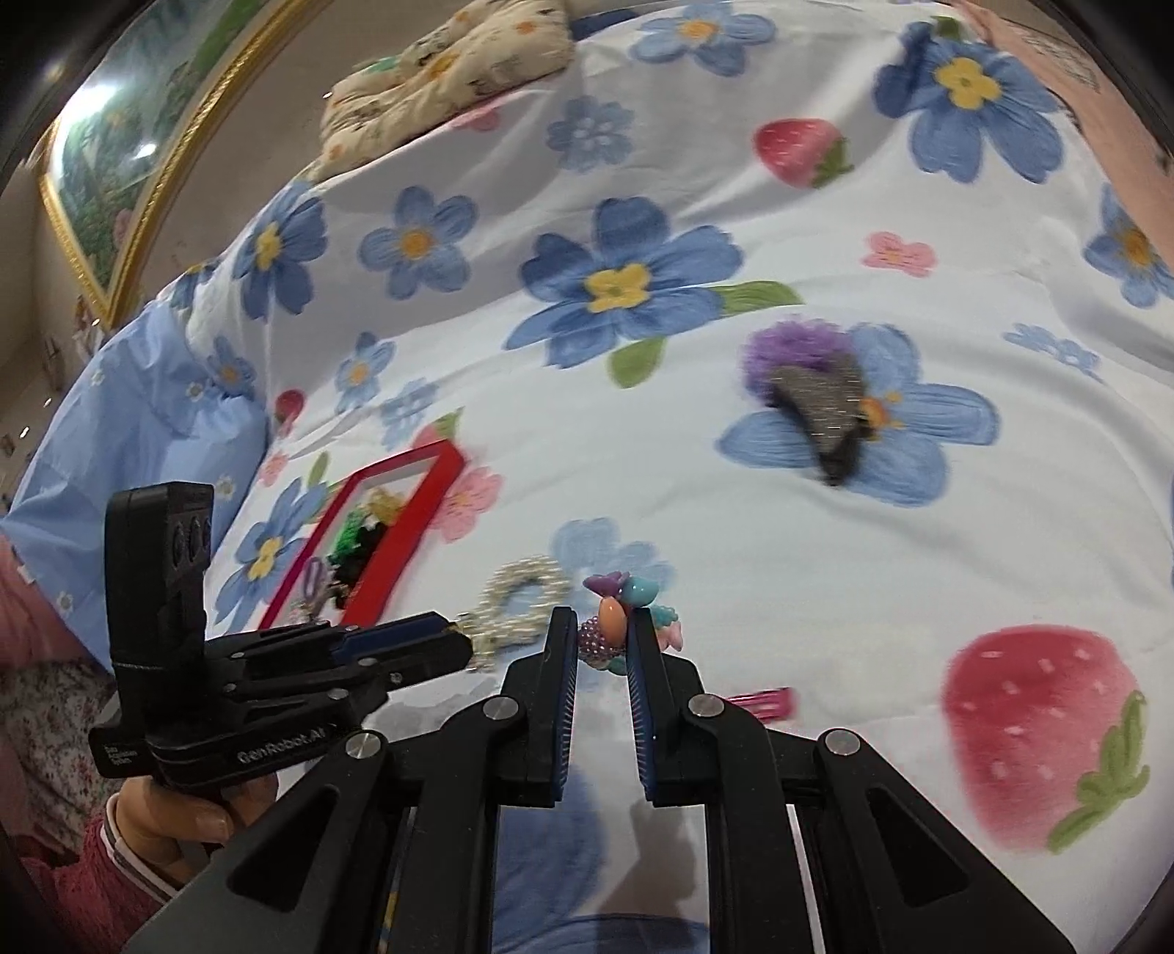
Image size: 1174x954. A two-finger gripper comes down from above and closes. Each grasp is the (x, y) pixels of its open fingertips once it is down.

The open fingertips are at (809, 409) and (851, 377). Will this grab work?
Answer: No

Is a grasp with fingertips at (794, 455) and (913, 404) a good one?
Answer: No

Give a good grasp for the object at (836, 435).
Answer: [[765, 407], [871, 362]]

